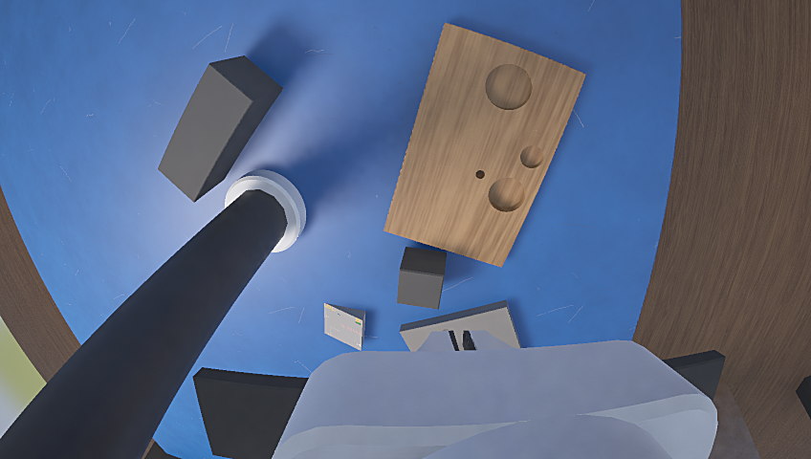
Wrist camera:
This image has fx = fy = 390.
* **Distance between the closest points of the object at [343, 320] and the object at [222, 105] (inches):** 7
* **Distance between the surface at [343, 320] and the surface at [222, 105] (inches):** 11
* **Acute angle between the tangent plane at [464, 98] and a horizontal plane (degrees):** 0
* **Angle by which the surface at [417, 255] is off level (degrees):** 90
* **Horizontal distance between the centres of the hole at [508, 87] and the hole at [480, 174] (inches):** 3
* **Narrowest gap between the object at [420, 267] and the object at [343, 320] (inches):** 3
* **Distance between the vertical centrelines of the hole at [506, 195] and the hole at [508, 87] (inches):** 4
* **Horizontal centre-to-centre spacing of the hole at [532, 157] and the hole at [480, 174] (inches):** 2
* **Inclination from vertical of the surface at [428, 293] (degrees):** 90
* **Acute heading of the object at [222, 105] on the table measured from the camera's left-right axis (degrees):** 48
